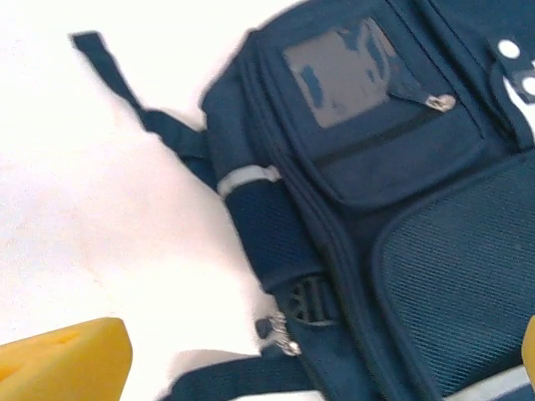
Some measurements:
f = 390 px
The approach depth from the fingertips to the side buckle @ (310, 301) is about 12.0 centimetres.
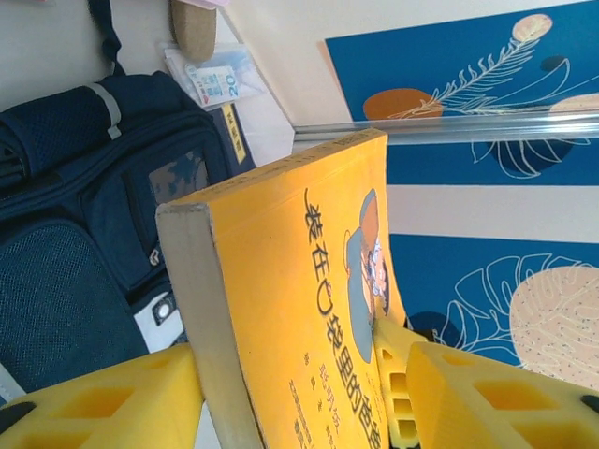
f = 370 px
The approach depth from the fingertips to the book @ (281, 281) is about 1.0 centimetres.
